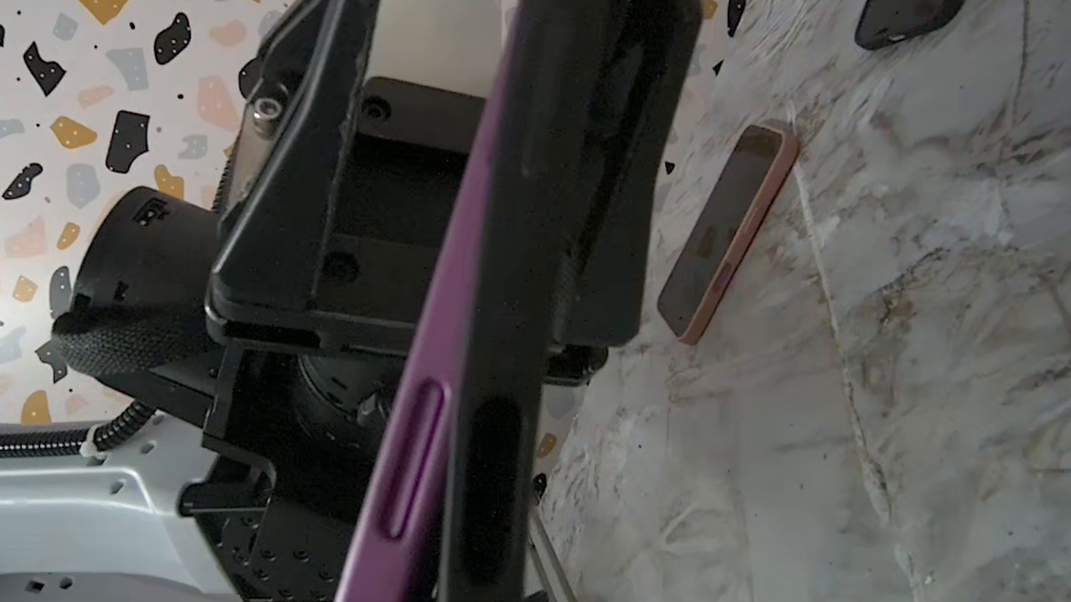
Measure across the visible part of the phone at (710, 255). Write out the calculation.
Real size ≈ 14.9 cm
Edges: (672, 329), (779, 124)
Apparent size = √((779 - 672)² + (329 - 124)²) = 231 px
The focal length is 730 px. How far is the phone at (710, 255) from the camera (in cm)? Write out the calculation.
Distance from the camera = focal length × real size / apparent size = 730 × 14.9 / 231 = 47.1 cm
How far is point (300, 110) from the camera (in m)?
0.132
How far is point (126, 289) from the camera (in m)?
0.233
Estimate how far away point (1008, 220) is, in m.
0.291
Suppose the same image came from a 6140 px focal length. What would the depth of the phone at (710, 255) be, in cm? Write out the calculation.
Distance from the camera = focal length × real size / apparent size = 6140 × 14.9 / 231 = 396.0 cm
